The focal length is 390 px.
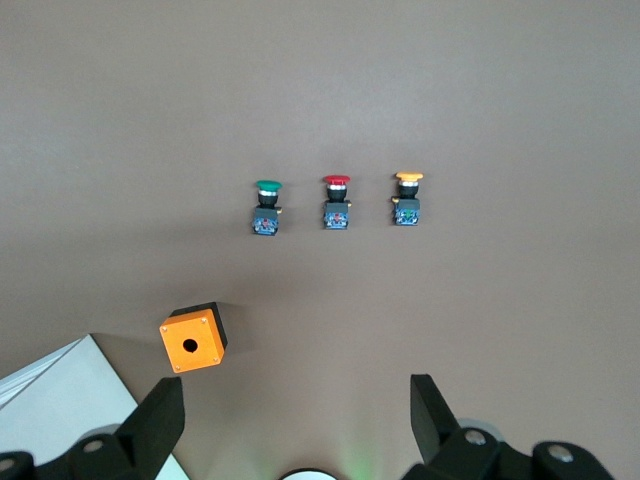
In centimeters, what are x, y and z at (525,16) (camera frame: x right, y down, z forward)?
(28.9, -32.0, 54.5)

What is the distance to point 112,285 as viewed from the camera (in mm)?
606

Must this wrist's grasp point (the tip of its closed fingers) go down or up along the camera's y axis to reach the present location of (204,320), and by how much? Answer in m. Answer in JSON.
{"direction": "down", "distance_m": 0.055}

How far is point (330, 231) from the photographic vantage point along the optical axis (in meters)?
0.603

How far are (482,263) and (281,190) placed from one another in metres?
0.343

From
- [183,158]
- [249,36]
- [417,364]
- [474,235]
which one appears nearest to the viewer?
[249,36]

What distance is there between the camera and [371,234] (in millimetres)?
607

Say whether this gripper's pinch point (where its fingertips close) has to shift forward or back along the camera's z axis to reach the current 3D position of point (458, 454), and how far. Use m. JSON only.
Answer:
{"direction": "back", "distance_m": 0.066}

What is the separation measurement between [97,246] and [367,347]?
18.07 inches

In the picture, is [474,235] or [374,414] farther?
[374,414]

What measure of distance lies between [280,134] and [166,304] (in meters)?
0.323

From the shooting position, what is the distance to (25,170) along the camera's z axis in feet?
1.841

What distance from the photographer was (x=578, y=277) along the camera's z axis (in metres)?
0.639

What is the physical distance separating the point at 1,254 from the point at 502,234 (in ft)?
2.558

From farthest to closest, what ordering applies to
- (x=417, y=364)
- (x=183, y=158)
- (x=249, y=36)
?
(x=417, y=364) > (x=183, y=158) > (x=249, y=36)

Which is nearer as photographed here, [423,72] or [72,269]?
[423,72]

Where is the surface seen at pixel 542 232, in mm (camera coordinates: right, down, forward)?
(354, -15, 619)

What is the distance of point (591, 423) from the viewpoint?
2.310 feet

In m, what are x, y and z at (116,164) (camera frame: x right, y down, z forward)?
(-0.303, -0.114, 0.566)

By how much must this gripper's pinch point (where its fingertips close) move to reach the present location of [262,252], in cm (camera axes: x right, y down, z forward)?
(-8.3, -4.3, 44.2)

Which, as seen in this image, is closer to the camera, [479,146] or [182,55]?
[182,55]

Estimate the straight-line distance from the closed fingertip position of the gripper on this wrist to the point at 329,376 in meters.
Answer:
0.525

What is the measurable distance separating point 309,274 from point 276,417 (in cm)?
26.8

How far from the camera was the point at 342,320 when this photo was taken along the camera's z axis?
638mm

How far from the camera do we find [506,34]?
549 mm

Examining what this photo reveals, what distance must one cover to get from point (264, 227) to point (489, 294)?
38.4 centimetres

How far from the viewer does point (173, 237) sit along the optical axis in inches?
23.38
